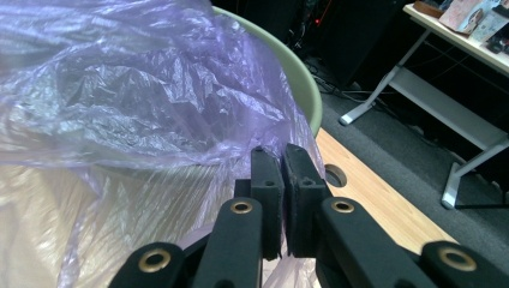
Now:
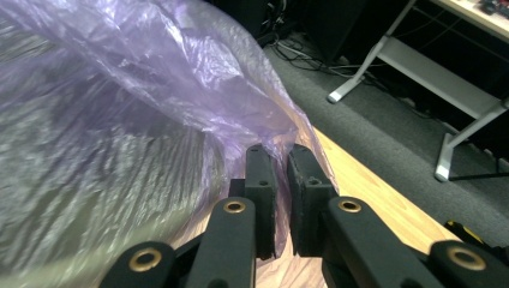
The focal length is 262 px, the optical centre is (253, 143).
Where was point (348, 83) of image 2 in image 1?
[360, 107]
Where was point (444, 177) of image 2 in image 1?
[451, 204]
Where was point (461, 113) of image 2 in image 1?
[469, 144]
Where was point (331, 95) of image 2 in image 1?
[343, 117]
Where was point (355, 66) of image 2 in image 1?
[367, 92]
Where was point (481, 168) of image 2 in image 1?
[488, 199]
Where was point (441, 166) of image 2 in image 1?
[447, 193]
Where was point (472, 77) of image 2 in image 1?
[480, 110]
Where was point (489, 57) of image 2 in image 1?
[496, 92]
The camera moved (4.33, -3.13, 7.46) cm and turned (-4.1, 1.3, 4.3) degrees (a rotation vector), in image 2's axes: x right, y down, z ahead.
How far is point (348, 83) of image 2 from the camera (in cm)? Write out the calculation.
In image 1: (360, 107)
Lens distortion: small
Corrected for the turn = (360, 107) rotated by (4.1, -1.3, -4.3) degrees = (351, 80)
Disparity in x = 351 - 348 = 3 px, too small to triangulate
Depth: about 180.7 cm
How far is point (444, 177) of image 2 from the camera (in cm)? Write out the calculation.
In image 1: (451, 204)
Lens distortion: small
Corrected for the turn = (451, 204) rotated by (4.1, -1.3, -4.3) degrees = (443, 169)
Disparity in y = 169 - 177 = -8 px, too small to triangulate
Depth: about 147.2 cm
